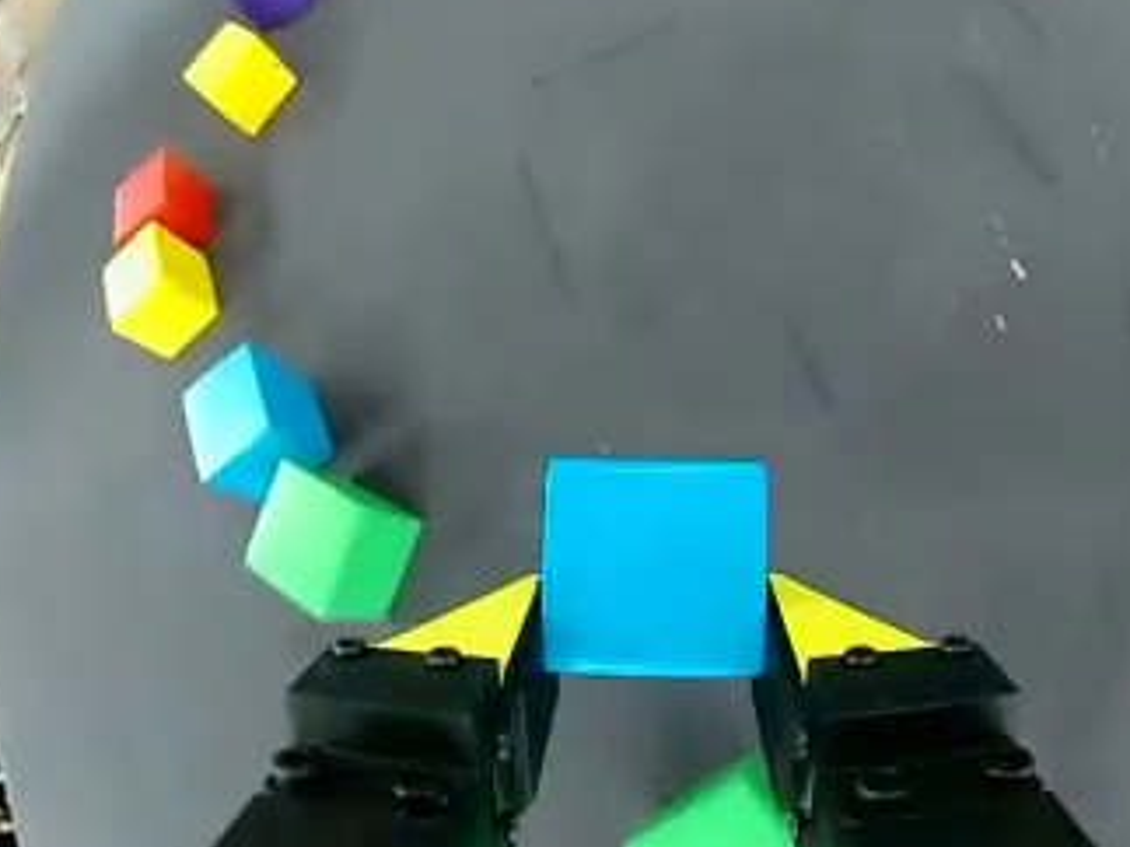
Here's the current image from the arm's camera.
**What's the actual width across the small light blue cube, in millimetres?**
About 30 mm.

